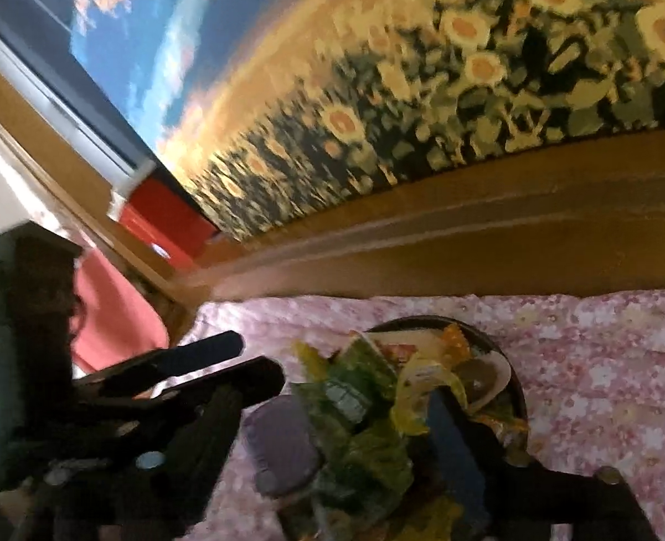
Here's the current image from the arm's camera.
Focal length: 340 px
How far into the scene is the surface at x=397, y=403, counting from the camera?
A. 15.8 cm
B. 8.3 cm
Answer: A.
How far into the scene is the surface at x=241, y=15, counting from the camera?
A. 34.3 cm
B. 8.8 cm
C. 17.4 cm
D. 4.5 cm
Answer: C.
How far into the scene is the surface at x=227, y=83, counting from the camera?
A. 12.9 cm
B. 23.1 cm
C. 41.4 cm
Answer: B.
